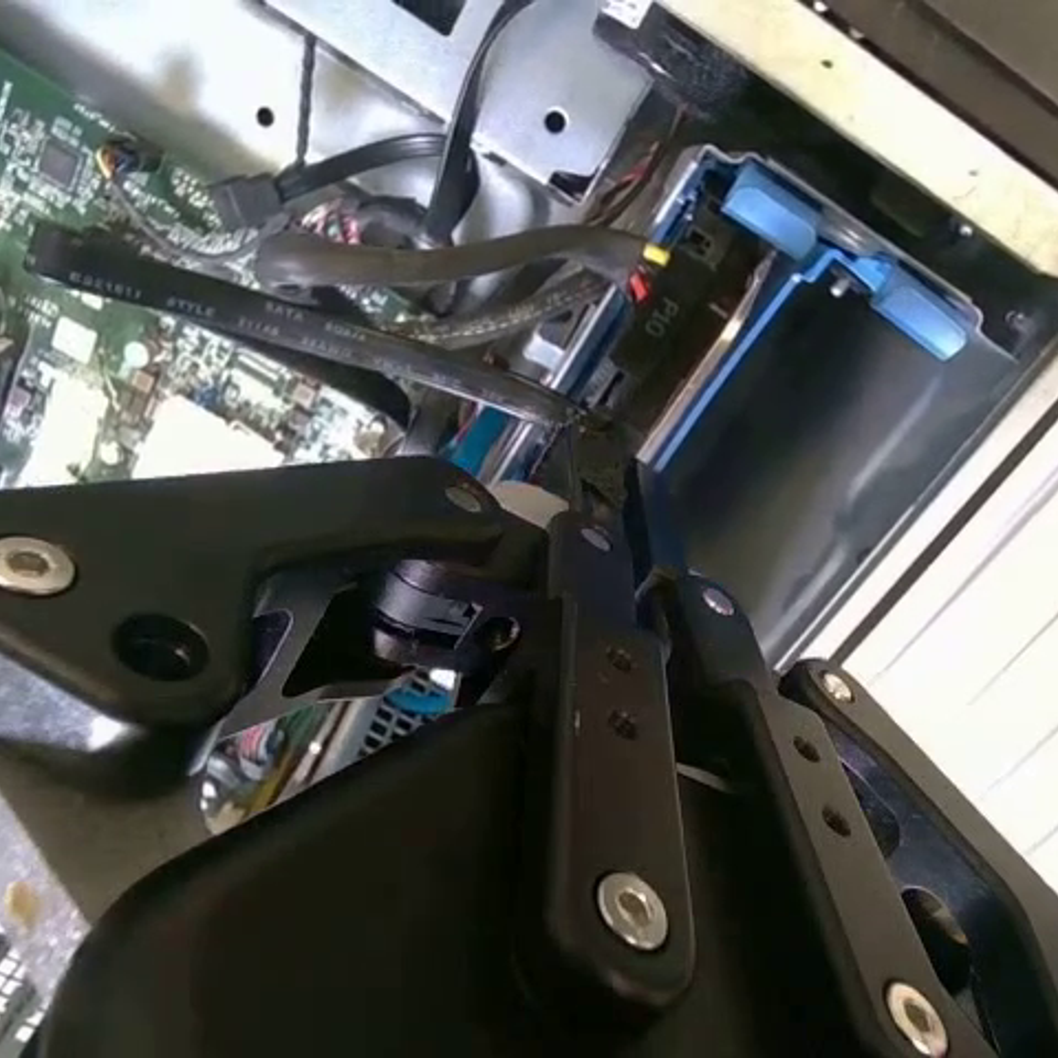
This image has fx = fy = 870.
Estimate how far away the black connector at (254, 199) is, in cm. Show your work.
True span ≈ 1.9 cm
Endpoints: (217, 212), (278, 191)
Apparent span = sqrt((278 - 217)^2 + (212 - 191)^2) = 65 px
Distance = focal length * true span / apparent span = 870 * 1.9 / 65 = 25.4 cm
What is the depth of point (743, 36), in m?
0.125
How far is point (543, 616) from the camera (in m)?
0.098
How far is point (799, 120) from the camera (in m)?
0.150
